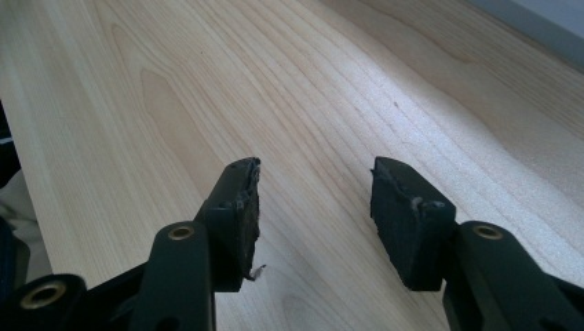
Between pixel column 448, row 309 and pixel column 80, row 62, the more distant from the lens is pixel column 80, row 62.
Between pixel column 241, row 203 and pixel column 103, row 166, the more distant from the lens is pixel column 103, row 166.
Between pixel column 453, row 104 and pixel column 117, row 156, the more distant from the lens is pixel column 117, row 156.
